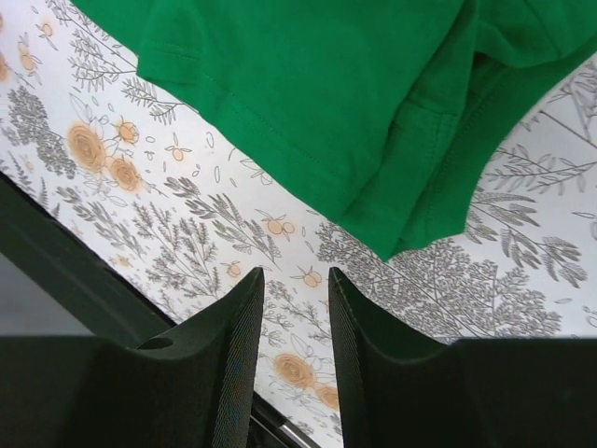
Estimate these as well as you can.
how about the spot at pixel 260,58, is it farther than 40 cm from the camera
No.
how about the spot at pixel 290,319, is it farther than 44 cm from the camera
No.
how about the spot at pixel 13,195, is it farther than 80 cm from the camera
No.
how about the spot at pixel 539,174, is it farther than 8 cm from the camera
Yes.
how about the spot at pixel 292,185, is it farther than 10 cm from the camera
Yes.
